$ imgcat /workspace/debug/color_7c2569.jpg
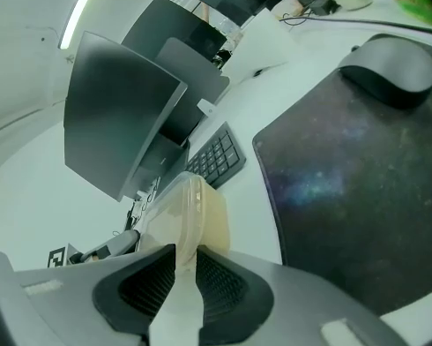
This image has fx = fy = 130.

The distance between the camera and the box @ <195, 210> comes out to thirteen centimetres.
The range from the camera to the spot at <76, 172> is thirty-seven centimetres.
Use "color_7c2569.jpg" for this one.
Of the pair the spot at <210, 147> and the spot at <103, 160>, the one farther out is the spot at <103, 160>.
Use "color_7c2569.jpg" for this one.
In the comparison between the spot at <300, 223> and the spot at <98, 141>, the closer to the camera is the spot at <300, 223>.
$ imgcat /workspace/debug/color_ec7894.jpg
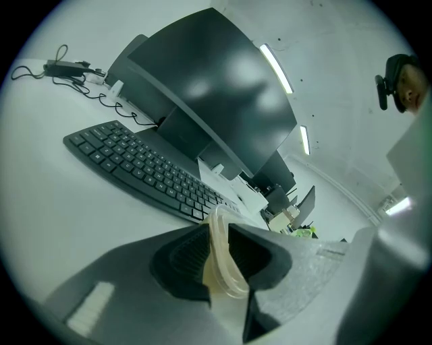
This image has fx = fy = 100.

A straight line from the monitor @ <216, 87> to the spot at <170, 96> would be eleven centimetres long.
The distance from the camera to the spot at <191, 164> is thirty-two centimetres.
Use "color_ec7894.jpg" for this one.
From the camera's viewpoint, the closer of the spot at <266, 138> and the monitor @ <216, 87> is the monitor @ <216, 87>.
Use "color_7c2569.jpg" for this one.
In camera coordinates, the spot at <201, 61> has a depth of thirty-three centimetres.
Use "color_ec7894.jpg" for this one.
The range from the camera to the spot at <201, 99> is twenty-one centimetres.
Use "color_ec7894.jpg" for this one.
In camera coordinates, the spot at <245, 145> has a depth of thirty centimetres.
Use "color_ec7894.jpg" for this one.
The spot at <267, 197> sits seventy-four centimetres from the camera.
